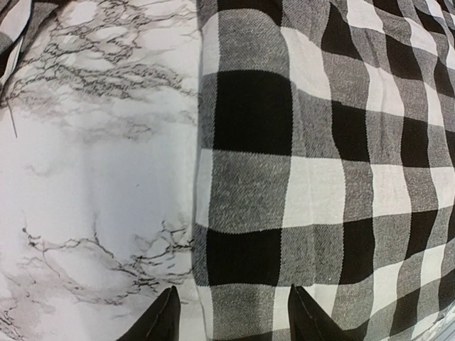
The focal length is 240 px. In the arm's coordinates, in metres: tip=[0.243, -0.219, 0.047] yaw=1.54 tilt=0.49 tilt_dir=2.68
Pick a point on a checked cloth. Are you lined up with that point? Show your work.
Checked cloth: at (329, 85)
Spot straight below the gripper: (222, 274)
Gap right in the image ~ 0.076 m
Gap up in the image ~ 0.112 m
Image right, in the arm's axes = (cos(yaw), sin(yaw)) = (cos(1.54), sin(1.54)) = (0.031, 1.000)
Image up, in the arm's axes = (-sin(yaw), cos(yaw)) = (-1.000, 0.031)
Move = gap right * image right + gap up * image up = 0.076 * (0.031, 1.000) + 0.112 * (-1.000, 0.031) = (-0.110, 0.079) m
Goal = tip + move = (0.243, -0.219) + (-0.110, 0.079) = (0.133, -0.140) m
Distance to move = sqrt((-0.110)**2 + 0.079**2) = 0.135 m
Lined up (within 0.02 m)? 0.135 >= 0.02, so no
